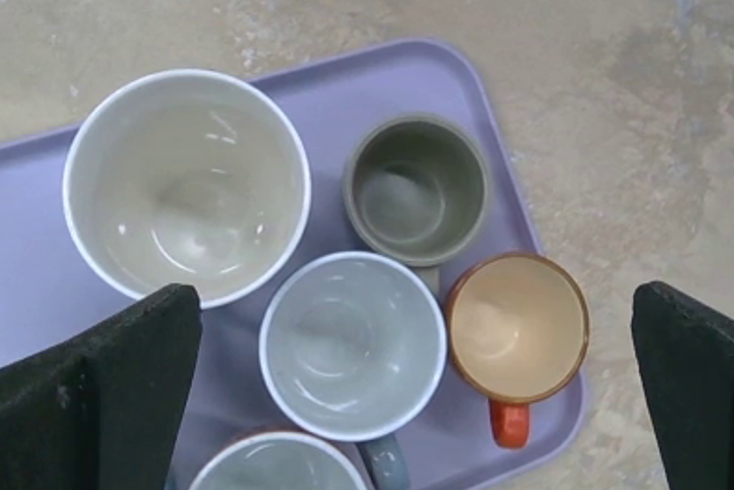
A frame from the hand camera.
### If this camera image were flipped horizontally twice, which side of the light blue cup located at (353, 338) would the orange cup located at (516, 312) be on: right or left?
right

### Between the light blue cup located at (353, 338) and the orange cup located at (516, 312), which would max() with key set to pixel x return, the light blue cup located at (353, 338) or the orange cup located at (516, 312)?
the orange cup

